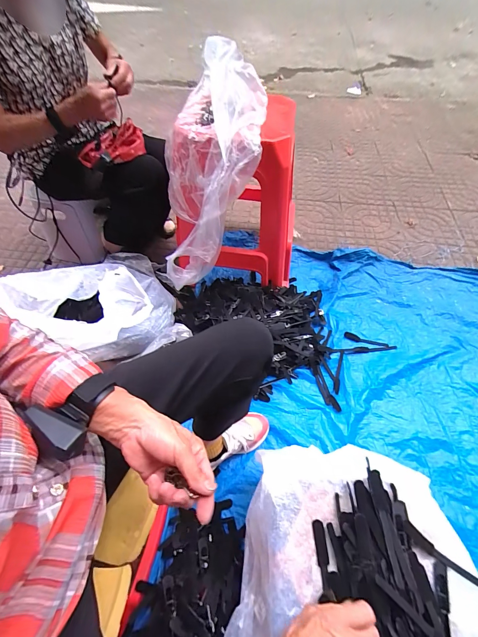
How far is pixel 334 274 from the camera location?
1.126m

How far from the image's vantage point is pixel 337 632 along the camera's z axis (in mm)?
320

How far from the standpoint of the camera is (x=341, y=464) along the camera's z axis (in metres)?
0.535

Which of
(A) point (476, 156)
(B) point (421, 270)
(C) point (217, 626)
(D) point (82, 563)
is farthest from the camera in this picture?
(A) point (476, 156)

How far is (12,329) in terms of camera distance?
0.343 meters

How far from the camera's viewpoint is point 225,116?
756 mm

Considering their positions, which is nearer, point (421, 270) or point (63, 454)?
point (63, 454)

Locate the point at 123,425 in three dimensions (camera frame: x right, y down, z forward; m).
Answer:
(-0.130, 0.120, 0.328)

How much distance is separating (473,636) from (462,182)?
1.877m

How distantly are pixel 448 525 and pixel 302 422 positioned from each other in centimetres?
37.2

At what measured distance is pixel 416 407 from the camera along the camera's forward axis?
838 millimetres

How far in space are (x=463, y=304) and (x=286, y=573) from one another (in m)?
1.079

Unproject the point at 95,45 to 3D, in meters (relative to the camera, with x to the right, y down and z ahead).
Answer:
(-0.419, -0.795, 0.854)

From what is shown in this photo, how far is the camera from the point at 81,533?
32.0 cm

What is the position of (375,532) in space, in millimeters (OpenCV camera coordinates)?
(203, 318, 435)

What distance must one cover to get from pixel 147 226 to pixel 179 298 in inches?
20.72

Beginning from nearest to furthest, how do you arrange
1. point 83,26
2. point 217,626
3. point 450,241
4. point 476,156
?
point 217,626
point 83,26
point 450,241
point 476,156

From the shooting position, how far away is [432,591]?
0.418 meters

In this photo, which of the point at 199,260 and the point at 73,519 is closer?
the point at 73,519

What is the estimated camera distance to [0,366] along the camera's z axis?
320 millimetres

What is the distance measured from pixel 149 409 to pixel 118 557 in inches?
10.75

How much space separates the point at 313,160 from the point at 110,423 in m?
1.786

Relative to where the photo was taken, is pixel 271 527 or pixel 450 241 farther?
pixel 450 241
